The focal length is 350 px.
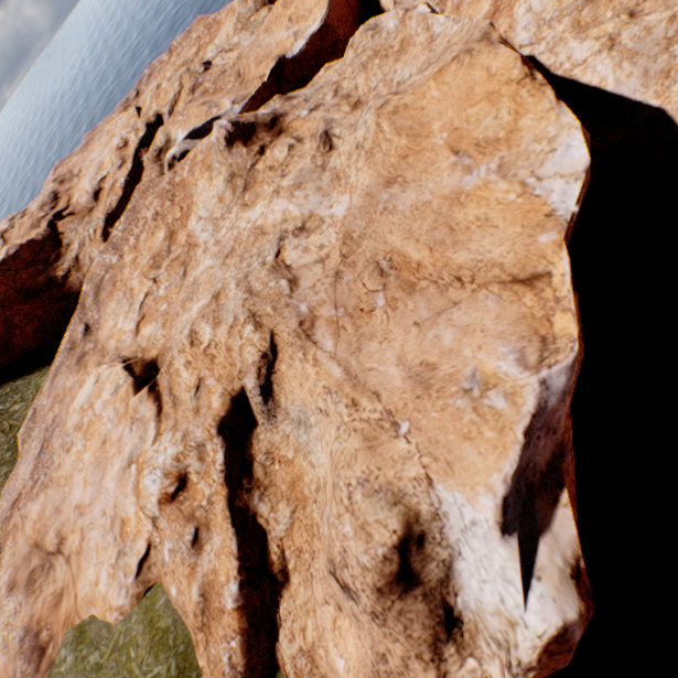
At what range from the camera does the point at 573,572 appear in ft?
27.6

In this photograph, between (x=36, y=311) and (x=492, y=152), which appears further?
(x=36, y=311)

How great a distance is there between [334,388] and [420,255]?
682 centimetres

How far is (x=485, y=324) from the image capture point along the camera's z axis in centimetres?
1236

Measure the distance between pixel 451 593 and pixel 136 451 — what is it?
16771 mm

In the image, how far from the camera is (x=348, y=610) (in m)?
11.4

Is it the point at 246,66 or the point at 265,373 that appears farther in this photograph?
the point at 246,66

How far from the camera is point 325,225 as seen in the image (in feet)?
59.7

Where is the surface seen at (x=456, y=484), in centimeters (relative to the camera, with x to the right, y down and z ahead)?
(335, 412, 992)

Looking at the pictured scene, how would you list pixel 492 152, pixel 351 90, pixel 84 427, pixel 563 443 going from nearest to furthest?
pixel 563 443 < pixel 492 152 < pixel 84 427 < pixel 351 90

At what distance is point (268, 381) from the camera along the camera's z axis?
51.3 ft

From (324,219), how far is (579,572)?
16762mm

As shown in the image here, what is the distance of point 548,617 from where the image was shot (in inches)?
309

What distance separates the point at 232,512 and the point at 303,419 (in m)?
4.78

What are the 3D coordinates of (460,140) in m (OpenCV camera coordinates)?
(5.28, -8.62, 15.29)

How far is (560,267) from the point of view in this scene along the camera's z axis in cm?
1143

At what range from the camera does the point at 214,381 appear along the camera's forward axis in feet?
54.3

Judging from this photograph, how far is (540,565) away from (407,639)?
4367 millimetres

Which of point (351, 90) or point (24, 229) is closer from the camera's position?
point (351, 90)

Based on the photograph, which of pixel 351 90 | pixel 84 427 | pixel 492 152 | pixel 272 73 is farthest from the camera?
pixel 272 73

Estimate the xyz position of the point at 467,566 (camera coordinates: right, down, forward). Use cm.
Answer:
(355, 624, 961)

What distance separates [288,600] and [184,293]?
1912cm

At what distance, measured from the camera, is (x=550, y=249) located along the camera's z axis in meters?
11.6
